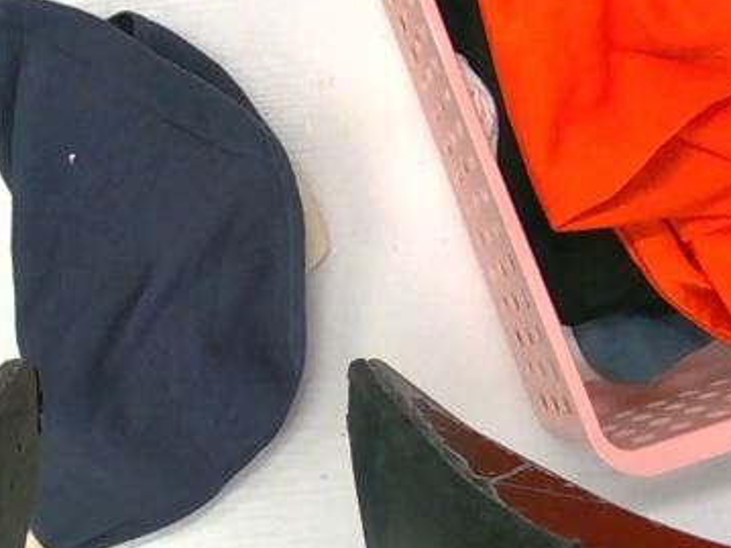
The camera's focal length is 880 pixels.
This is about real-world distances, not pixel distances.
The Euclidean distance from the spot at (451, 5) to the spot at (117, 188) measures 6.1 inches.
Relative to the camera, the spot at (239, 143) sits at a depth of 14.7 inches.
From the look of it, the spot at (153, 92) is 14.4 inches from the camera.
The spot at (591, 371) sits 15.8 inches from the camera.
